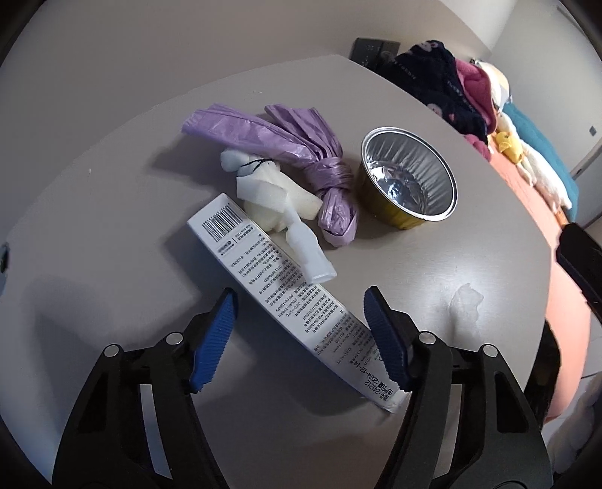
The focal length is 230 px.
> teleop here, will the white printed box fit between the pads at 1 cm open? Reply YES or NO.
NO.
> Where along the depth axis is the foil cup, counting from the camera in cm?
16.8
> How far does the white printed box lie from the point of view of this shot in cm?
10.5
